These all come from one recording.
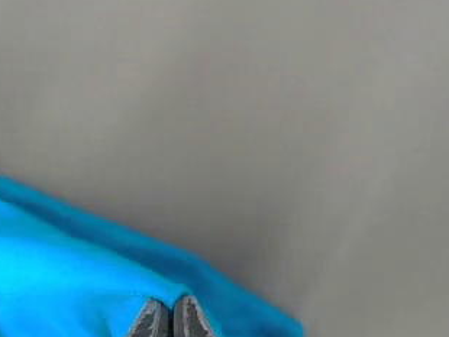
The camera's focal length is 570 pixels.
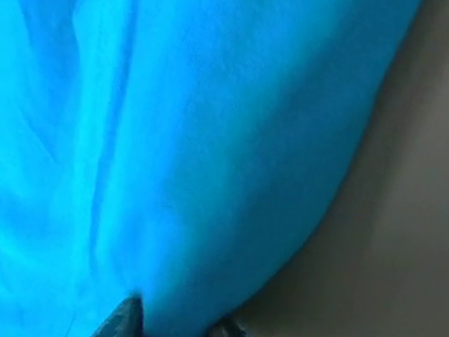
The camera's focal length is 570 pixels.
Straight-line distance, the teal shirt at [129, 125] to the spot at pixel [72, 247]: 1.9in.
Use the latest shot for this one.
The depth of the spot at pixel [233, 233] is 4.8in.
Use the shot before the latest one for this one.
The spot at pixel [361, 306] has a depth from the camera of 12.8in.
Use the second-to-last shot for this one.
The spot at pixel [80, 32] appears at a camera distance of 14.4in.
